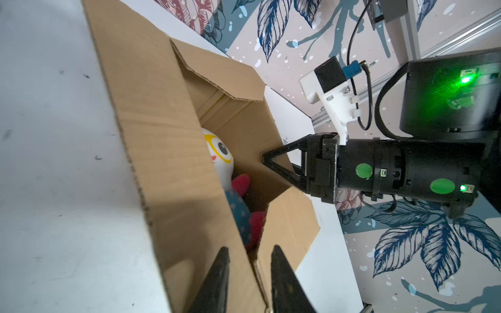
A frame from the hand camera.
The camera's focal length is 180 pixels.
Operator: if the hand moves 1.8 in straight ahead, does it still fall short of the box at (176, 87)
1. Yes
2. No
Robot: 1
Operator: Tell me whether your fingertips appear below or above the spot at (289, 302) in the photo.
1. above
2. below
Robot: 1
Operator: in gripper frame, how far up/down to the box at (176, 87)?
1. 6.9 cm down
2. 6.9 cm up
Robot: 2
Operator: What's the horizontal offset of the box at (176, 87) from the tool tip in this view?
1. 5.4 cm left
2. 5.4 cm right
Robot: 1
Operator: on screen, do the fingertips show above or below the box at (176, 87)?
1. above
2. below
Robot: 2
